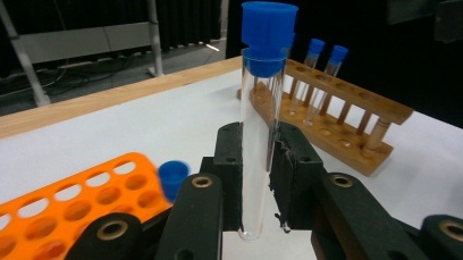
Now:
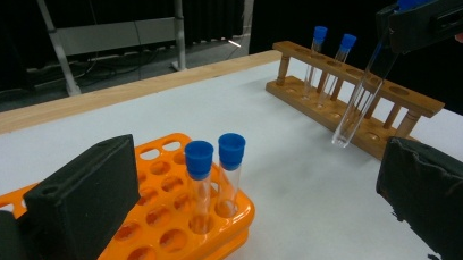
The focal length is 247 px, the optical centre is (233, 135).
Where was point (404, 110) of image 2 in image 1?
[375, 117]
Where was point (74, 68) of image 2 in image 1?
[42, 76]
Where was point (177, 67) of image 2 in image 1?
[154, 73]
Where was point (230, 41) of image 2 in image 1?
[208, 45]
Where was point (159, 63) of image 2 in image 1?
[135, 68]
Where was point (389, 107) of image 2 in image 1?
[361, 114]
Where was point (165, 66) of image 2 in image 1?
[141, 72]
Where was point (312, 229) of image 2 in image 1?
[283, 252]
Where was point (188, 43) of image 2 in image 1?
[165, 48]
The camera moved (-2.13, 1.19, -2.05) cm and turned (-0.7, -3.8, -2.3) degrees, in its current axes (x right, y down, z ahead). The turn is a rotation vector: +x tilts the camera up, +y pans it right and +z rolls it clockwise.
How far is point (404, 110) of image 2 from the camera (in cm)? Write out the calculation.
Match in image 1: (375, 117)
Lens distortion: small
Corrected for the turn = (375, 117) rotated by (0.7, 3.8, 2.3) degrees = (399, 119)
Parallax in y = 119 - 110 = 9 px, too small to triangulate
Depth ≈ 42.9 cm
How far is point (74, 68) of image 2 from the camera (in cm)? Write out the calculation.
Match in image 1: (42, 76)
Lens distortion: small
Corrected for the turn = (42, 76) rotated by (0.7, 3.8, 2.3) degrees = (69, 69)
Parallax in x = 69 - 74 = -5 px, too small to triangulate
Depth ≈ 180.3 cm
